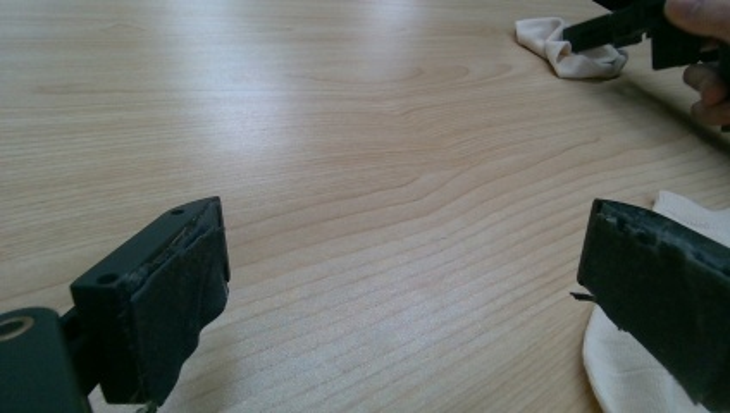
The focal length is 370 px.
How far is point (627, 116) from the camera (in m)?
0.296
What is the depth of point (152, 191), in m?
0.137
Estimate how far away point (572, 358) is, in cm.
13.2
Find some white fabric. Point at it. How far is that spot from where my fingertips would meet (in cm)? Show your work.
Where the fingertips would meet: at (398, 228), depth ≈ 11.2 cm
White fabric: at (600, 62), depth ≈ 31.8 cm
Forward = object depth - fingertip depth = 31.8 - 11.2 = 20.6 cm
Right of the fingertips ≈ 19.3 cm
Down from the fingertips ≈ -13.0 cm
Straight-line distance = √(forward² + right² + down²) = √(20.6² + 19.3² + (-13.0)²) = 31.1 cm
